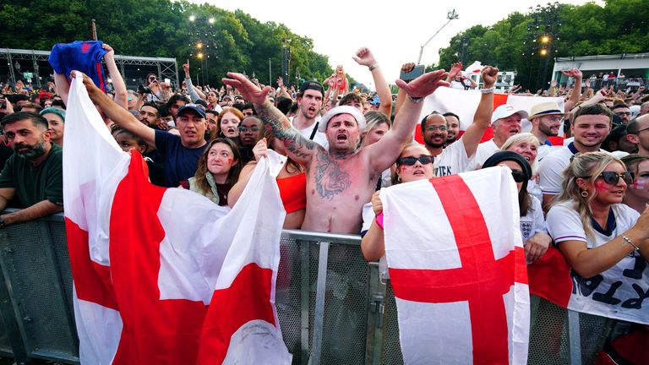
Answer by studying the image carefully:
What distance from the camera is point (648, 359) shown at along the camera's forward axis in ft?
6.51

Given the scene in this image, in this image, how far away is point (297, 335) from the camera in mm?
2461

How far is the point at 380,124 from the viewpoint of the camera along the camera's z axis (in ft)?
11.0

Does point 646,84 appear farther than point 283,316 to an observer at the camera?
Yes

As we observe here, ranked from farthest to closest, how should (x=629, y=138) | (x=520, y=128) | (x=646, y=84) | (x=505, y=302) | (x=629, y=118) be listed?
(x=646, y=84)
(x=629, y=118)
(x=520, y=128)
(x=629, y=138)
(x=505, y=302)

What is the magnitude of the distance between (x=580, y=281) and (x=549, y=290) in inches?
8.3

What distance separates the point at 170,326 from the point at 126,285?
411 millimetres

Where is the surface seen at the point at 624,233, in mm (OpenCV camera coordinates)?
(1742, 297, 1902)

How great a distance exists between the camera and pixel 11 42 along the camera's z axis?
121 feet

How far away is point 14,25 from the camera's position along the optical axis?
36531mm

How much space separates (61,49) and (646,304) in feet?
16.9

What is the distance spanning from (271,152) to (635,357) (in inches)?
104

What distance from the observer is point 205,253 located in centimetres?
237

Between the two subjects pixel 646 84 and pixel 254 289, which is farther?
pixel 646 84

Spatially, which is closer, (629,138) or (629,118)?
(629,138)

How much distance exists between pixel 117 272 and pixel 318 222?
144 cm

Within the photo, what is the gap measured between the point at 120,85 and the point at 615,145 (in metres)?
5.85

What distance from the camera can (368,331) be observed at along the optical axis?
229 cm

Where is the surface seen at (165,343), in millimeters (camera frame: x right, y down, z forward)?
(-1088, 1100, 2234)

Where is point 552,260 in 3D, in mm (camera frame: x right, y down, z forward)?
(1451, 498, 2084)

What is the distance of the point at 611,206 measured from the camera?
7.47 feet

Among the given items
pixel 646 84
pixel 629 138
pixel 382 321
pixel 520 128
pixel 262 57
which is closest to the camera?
pixel 382 321

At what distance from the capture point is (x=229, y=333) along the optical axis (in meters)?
2.17
